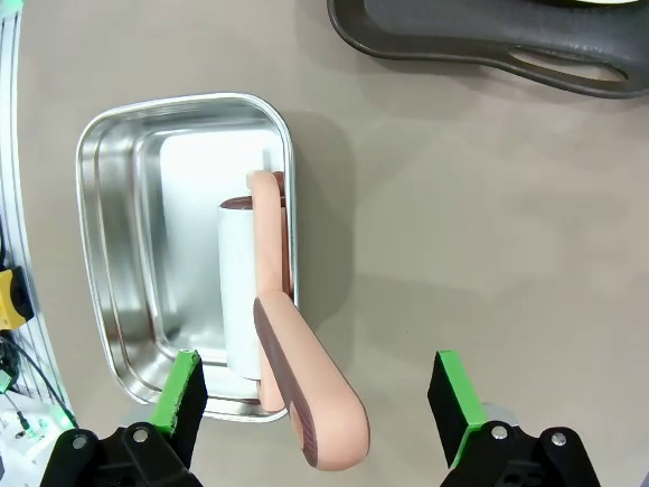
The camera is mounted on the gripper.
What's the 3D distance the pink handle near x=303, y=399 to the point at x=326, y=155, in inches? approximately 6.3 inches
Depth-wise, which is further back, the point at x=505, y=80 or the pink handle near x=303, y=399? the point at x=505, y=80
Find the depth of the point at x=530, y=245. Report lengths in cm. approximately 23.8 centimeters
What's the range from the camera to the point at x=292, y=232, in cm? approximately 20.0 centimeters
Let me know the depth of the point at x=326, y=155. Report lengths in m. approximately 0.240 meters
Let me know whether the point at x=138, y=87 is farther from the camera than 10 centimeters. yes
